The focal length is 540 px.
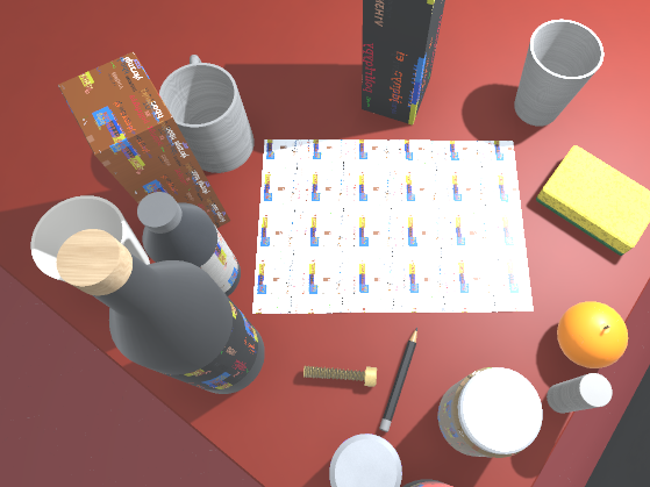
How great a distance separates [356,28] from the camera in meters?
0.700

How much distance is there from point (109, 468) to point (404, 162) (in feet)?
3.567

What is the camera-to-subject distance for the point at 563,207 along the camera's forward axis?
0.573 metres

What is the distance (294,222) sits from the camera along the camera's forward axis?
607 mm

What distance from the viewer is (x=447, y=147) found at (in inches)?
24.84

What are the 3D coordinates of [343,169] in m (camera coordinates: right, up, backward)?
(0.023, 0.087, -0.628)

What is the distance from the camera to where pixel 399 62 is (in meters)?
0.551

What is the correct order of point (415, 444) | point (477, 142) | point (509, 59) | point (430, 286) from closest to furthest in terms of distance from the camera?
point (415, 444) → point (430, 286) → point (477, 142) → point (509, 59)

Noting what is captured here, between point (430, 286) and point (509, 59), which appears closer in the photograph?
point (430, 286)

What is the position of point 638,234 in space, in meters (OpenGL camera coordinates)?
(0.337, 0.010, -0.548)

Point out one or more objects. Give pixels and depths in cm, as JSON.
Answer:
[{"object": "cup", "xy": [561, 57], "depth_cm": 59.9}, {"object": "pencil", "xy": [399, 384], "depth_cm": 53.0}, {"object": "can", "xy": [365, 473], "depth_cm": 38.8}]

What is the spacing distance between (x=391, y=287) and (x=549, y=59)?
0.327m

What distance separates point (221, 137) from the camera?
0.574 m

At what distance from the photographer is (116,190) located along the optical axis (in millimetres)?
634

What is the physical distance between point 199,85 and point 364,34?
19.1cm

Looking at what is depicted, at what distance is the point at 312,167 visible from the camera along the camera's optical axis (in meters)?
0.631

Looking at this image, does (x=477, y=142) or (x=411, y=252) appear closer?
(x=411, y=252)

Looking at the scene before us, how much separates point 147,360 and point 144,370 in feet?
0.683
